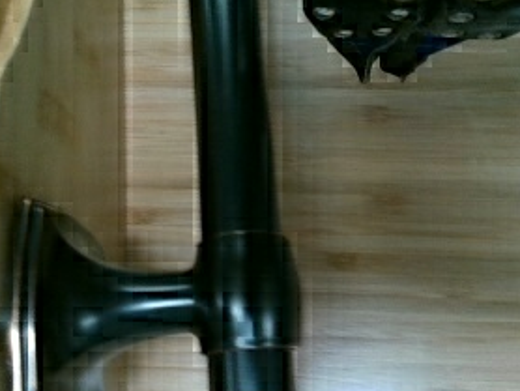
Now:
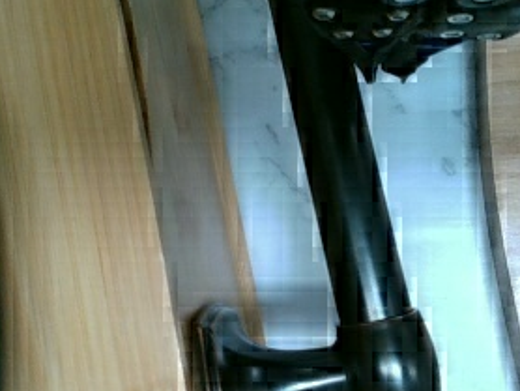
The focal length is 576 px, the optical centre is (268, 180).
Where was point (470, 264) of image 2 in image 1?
out of view
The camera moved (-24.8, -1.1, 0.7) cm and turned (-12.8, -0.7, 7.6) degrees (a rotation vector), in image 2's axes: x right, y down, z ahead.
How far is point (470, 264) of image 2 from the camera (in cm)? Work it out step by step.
Match in image 1: out of view, so can't triangulate
Depth ≈ 22.2 cm
